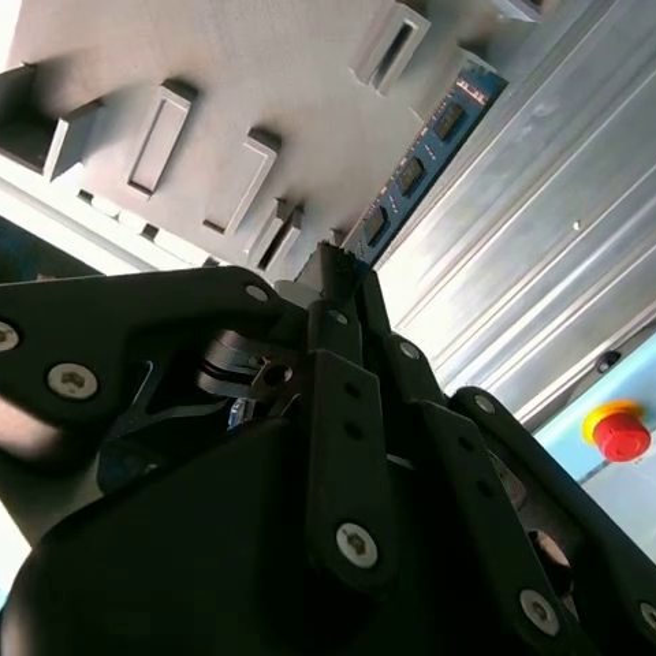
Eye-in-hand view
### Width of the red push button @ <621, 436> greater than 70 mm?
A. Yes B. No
B. No

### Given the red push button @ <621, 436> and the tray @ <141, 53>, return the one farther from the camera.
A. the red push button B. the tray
A. the red push button

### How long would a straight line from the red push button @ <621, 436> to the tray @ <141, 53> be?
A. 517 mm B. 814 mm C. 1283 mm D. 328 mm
D. 328 mm

